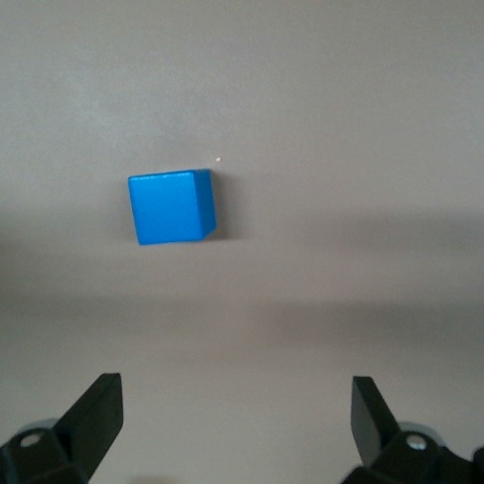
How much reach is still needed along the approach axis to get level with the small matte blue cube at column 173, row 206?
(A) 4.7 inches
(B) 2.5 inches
(A)

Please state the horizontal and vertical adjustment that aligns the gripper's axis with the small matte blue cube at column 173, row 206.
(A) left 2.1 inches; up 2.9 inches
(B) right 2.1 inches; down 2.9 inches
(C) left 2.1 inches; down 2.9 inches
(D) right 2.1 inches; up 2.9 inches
(A)

